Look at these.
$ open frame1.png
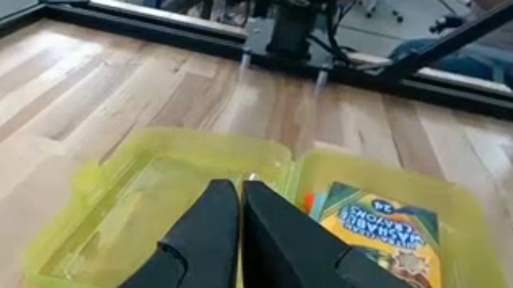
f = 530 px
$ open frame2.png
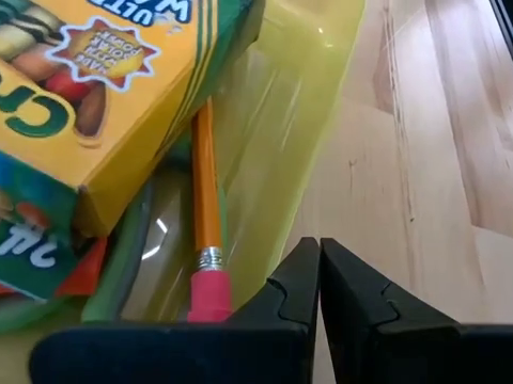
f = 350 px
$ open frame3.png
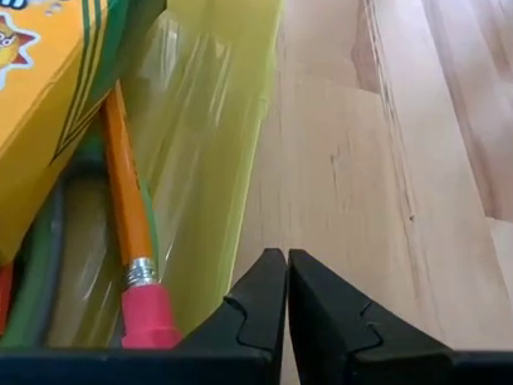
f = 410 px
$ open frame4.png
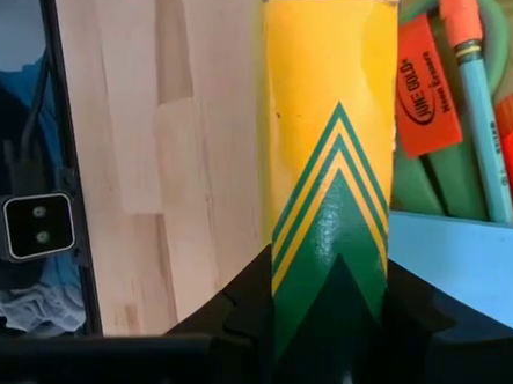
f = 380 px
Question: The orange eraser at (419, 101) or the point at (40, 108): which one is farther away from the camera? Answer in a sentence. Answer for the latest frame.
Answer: Seen from the camera, of the orange eraser at (419, 101) and the point at (40, 108) the further one is the point at (40, 108).

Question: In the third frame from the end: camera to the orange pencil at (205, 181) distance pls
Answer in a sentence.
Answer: The picture puts the orange pencil at (205, 181) at a depth of 4.7 inches.

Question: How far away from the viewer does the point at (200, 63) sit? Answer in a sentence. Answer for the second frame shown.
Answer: By my estimate, the point at (200, 63) is 4.1 inches from the camera.

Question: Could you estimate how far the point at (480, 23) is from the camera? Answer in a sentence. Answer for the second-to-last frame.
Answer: From the lens, the point at (480, 23) is about 10.6 inches away.

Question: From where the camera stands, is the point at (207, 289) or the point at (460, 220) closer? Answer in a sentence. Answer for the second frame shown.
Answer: Looking at the point at (207, 289) and the point at (460, 220), the camera sits closer to the point at (207, 289).

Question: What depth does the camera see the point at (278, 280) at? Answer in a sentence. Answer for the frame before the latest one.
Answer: From where the picture was taken, the point at (278, 280) is about 3.3 inches away.

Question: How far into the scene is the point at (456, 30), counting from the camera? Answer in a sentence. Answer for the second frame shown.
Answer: Relative to the camera, the point at (456, 30) sits at a depth of 10.8 inches.

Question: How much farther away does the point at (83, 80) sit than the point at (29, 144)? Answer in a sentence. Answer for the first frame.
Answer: How much farther the point at (83, 80) is than the point at (29, 144) from the camera: 5.3 inches.

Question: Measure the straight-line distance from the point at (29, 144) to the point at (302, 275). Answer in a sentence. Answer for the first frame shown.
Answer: The distance separating the point at (29, 144) and the point at (302, 275) is roughly 16.2 inches.

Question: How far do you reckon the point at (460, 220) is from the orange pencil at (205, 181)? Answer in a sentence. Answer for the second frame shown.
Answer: The direct distance between the point at (460, 220) and the orange pencil at (205, 181) works out to 5.2 inches.

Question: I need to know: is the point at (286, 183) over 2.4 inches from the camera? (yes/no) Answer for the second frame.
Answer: Yes

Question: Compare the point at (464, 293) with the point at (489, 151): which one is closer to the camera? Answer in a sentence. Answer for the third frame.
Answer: Comparing the point at (464, 293) and the point at (489, 151), the smaller distance from the camera belongs to the point at (464, 293).

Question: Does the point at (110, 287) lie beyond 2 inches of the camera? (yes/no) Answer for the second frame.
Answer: Yes

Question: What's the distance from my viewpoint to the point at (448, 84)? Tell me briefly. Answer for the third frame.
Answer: The point at (448, 84) sits 8.7 inches from the camera.

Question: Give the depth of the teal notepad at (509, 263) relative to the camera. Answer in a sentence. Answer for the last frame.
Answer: From where the picture was taken, the teal notepad at (509, 263) is about 4.8 inches away.

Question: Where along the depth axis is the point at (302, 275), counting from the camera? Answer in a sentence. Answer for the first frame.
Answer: From where the picture was taken, the point at (302, 275) is about 2.7 inches away.

